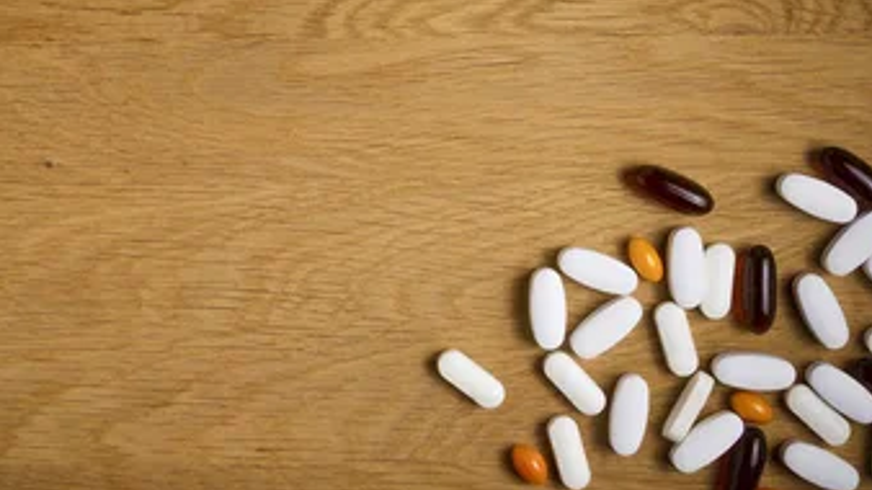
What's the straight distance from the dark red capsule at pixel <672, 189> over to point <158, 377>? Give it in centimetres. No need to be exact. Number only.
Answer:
16
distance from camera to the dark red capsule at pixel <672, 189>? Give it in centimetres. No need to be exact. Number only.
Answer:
61
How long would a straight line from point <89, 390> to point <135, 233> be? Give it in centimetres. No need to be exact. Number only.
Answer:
5
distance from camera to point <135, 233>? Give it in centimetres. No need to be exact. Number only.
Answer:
62
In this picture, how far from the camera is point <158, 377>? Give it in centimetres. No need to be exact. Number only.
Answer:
62
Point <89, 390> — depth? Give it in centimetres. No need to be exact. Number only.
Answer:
62
